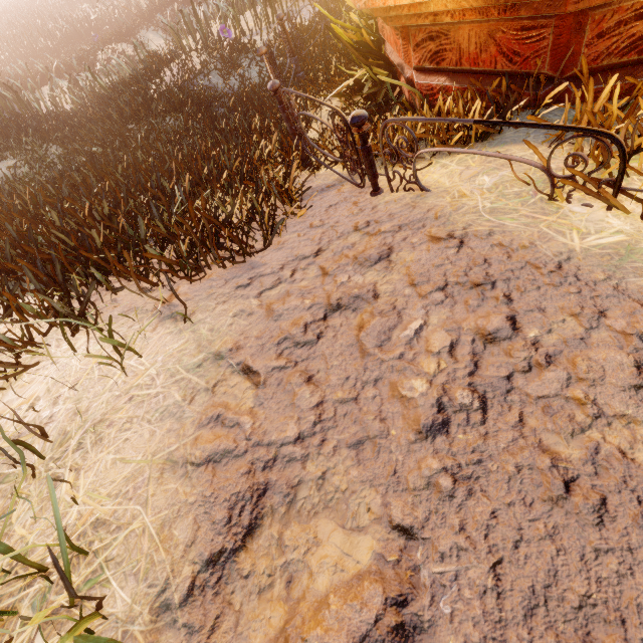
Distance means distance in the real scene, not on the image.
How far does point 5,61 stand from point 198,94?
23697mm

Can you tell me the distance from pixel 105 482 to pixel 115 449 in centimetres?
15

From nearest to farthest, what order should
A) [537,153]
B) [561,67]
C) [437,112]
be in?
1. [537,153]
2. [561,67]
3. [437,112]

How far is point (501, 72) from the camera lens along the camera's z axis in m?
3.16

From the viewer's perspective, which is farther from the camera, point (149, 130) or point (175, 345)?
point (149, 130)

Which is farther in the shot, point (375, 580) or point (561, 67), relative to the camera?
point (561, 67)

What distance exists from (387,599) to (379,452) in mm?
412

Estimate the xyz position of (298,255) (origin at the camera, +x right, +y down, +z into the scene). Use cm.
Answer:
(-18, -52, 252)

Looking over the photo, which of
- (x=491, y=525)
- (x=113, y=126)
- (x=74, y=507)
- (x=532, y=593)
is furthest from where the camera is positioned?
(x=113, y=126)

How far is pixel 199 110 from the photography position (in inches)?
287

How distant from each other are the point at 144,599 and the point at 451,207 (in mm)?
2608

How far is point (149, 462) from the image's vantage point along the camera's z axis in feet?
4.59

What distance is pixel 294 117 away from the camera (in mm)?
3902

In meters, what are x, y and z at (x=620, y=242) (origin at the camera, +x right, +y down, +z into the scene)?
(1.48, -0.39, 1.59)

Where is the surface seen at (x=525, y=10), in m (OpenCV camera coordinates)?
(1.61, -2.46, 2.54)

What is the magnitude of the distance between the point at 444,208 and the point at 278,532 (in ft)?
7.29

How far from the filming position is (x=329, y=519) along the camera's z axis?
109cm

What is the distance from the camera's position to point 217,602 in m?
1.01

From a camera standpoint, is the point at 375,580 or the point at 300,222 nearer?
the point at 375,580

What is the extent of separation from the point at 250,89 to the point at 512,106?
21.3 feet

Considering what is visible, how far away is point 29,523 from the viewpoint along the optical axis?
1.30m

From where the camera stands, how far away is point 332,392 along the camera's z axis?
144 centimetres

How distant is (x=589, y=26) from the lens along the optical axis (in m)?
2.47
